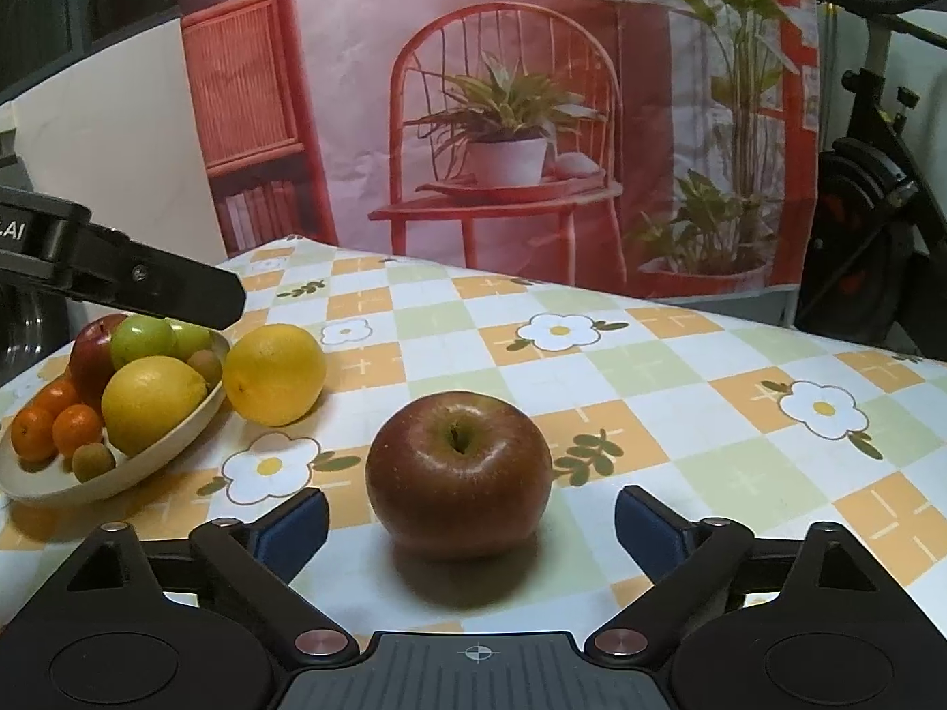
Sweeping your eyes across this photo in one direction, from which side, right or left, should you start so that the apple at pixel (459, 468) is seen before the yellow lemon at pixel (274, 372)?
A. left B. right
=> B
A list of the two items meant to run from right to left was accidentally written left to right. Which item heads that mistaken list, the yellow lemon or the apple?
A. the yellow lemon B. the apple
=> A
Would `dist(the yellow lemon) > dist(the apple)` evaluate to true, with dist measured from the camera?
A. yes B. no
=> A
